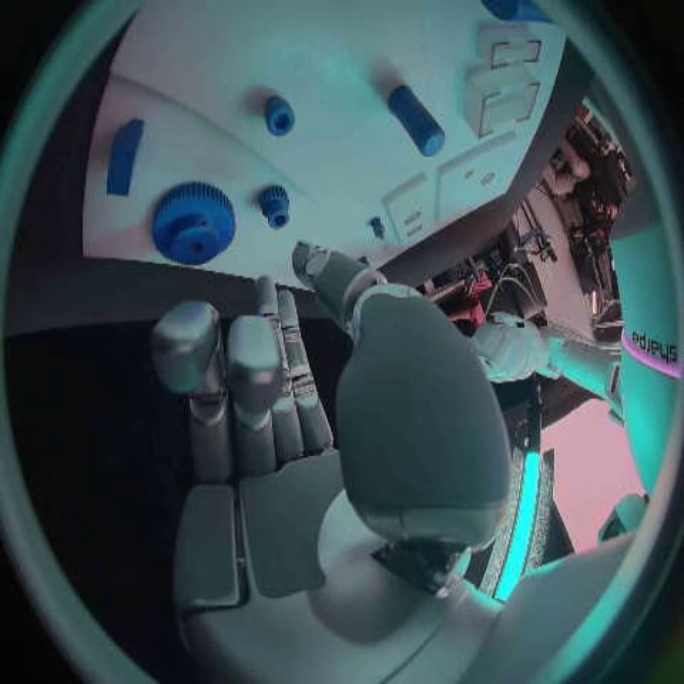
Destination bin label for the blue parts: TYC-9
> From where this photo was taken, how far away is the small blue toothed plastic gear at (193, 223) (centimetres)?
9.7
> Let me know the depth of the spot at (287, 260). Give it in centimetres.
21.4
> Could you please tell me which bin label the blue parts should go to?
TYC-9
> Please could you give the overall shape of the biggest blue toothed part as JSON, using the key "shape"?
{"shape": "round"}
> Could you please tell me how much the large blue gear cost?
I'm sorry, but the photo can't tell me what the gear cost.
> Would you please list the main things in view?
I can see a grey robotic hand, a pale work surface, several blue parts including gears, some pale block-like fixtures, and a cluttered background with robot arms.
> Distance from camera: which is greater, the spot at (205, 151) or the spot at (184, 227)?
spot at (184, 227)
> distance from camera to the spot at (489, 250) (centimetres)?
54.2
